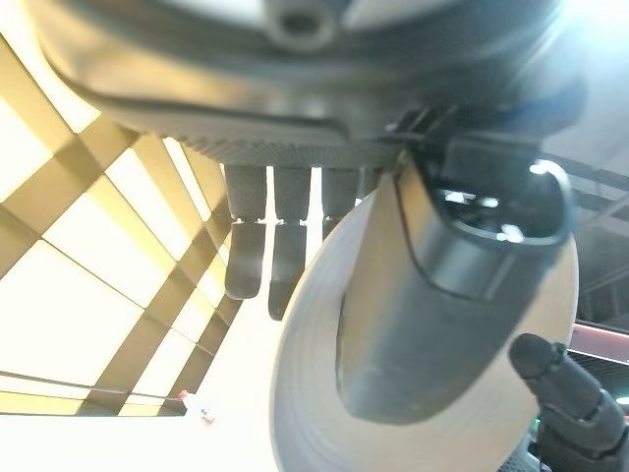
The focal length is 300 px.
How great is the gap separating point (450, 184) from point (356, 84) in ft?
0.083

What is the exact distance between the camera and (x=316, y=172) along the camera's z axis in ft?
0.429

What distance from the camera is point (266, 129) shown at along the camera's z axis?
0.200 feet

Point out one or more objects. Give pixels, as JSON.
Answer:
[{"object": "plate", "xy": [314, 412]}]

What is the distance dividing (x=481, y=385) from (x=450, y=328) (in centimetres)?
15.1

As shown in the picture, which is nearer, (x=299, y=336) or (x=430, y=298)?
(x=430, y=298)

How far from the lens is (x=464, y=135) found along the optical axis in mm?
55

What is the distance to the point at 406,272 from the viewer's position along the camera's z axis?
2.47 inches

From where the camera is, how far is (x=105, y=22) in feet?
0.135

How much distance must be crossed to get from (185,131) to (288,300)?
0.283ft

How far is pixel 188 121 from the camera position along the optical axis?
6.0 cm

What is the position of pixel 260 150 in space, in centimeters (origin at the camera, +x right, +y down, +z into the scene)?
(-1.8, -2.8, 8.3)

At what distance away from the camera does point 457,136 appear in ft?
0.182

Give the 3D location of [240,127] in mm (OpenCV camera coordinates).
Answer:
(-17, -25, 61)

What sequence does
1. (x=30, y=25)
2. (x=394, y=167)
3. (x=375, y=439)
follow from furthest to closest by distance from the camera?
(x=375, y=439) > (x=394, y=167) > (x=30, y=25)

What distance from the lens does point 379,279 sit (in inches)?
2.87

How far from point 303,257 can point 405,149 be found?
86 mm

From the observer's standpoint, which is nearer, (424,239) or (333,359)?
(424,239)
